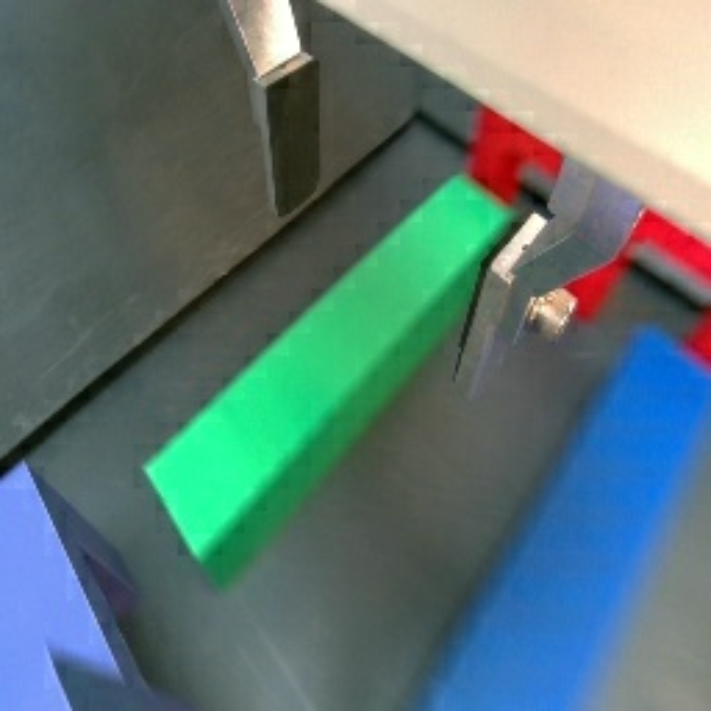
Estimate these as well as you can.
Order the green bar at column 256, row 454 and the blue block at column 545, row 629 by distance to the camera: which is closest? The blue block
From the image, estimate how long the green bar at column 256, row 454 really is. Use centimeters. Approximately 19.5 centimeters
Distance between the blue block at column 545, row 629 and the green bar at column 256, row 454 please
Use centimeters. Approximately 11.1 centimeters
